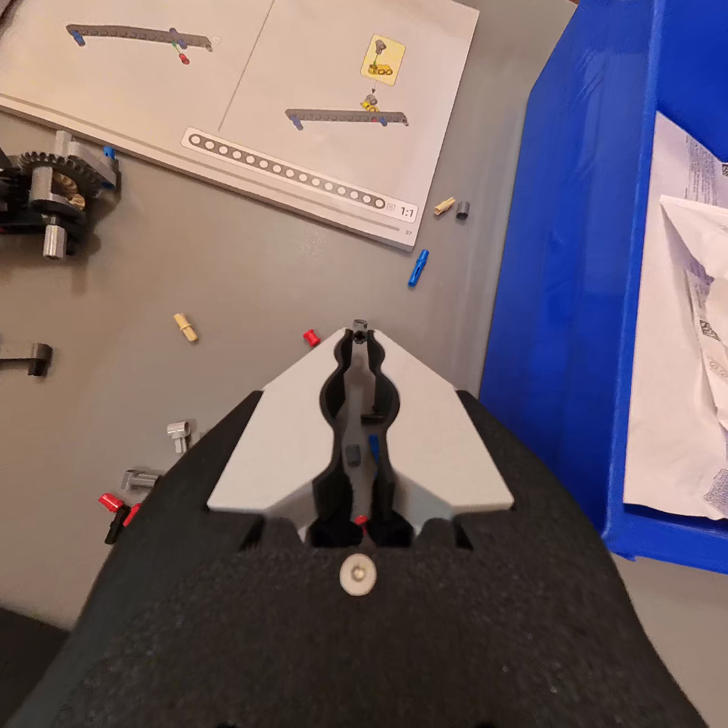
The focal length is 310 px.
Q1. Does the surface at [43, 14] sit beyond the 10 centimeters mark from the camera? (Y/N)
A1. Y.

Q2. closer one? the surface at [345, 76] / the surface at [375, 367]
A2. surface at [375, 367]

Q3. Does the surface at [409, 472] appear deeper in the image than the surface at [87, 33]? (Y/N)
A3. N.

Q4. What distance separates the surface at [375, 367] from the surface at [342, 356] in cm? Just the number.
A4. 1.6

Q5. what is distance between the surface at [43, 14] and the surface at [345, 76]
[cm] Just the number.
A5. 17.5

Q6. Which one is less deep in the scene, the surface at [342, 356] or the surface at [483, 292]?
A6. surface at [342, 356]

